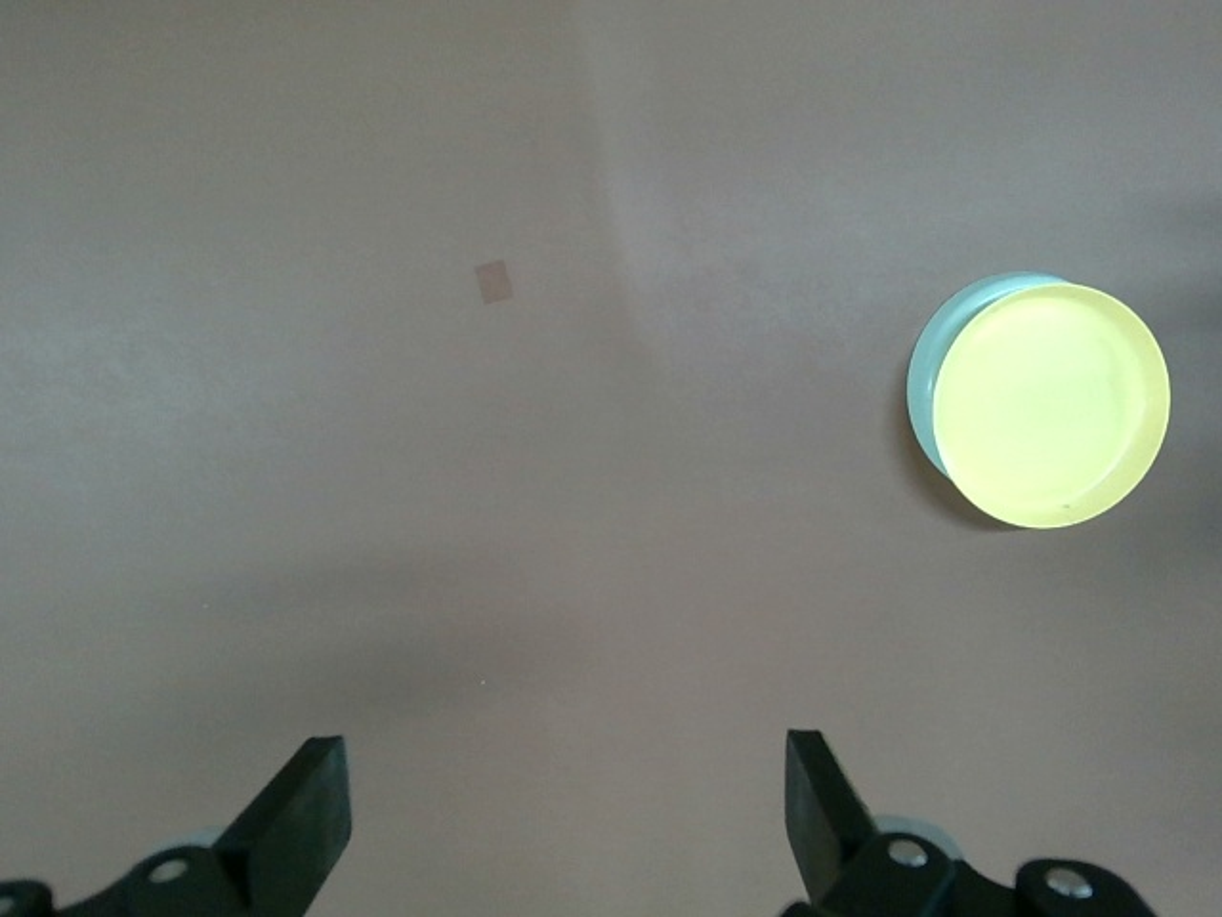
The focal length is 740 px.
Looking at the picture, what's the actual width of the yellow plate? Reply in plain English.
The real width of the yellow plate is roughly 0.178 m.
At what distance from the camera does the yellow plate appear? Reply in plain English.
The yellow plate sits 0.572 m from the camera.
